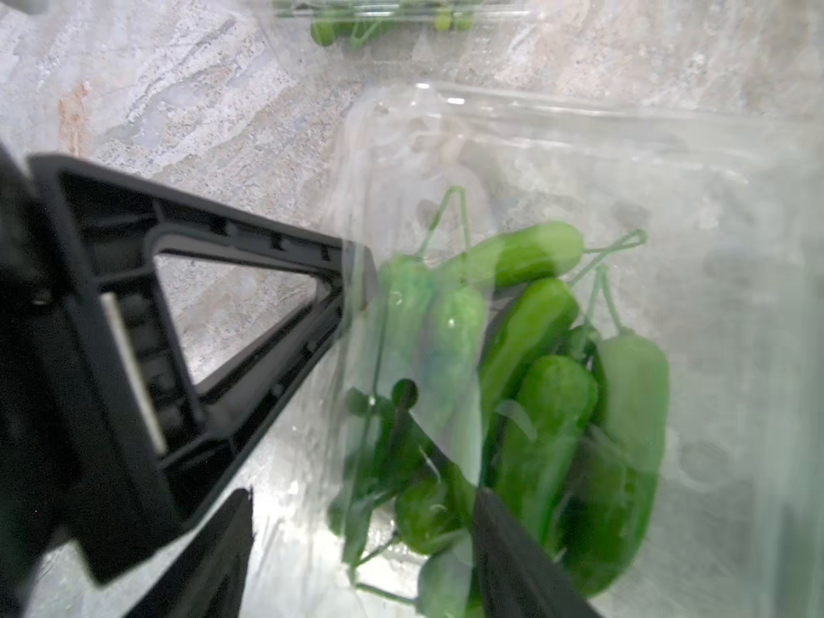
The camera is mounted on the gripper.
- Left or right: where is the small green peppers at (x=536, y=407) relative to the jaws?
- Right.
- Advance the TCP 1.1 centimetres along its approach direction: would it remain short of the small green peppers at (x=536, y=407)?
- Yes.
